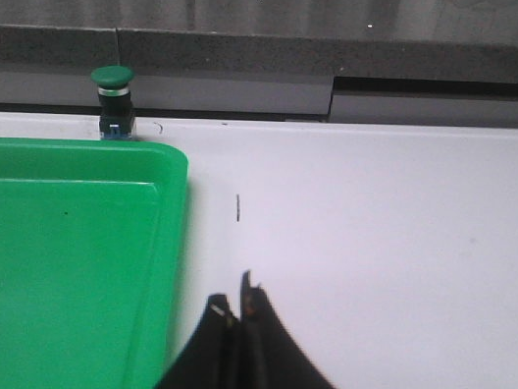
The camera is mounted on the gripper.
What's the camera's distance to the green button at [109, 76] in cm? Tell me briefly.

I'd say 43.1 cm.

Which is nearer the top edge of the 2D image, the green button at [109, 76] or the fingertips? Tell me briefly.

The green button at [109, 76] is closer to the top edge than the fingertips.

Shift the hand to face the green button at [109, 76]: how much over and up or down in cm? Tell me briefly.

11.2 cm to the left and 2.0 cm up should do it.

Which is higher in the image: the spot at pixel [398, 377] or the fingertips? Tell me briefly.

The fingertips are higher in the image.

